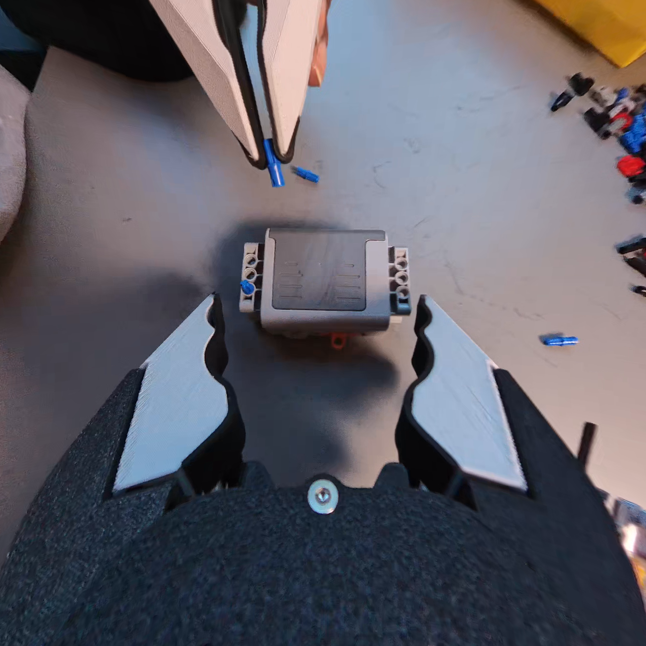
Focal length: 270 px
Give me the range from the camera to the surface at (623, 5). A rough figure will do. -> 18 cm.
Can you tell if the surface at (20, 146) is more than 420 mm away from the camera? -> no
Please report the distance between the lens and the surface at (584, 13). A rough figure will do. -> Its depth is about 20 cm.
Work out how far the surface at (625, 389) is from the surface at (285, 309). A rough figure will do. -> Around 20 cm, point to point.
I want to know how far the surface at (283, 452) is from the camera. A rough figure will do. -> Maybe 15 cm.
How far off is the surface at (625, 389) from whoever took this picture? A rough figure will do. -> Estimated at 16 cm.
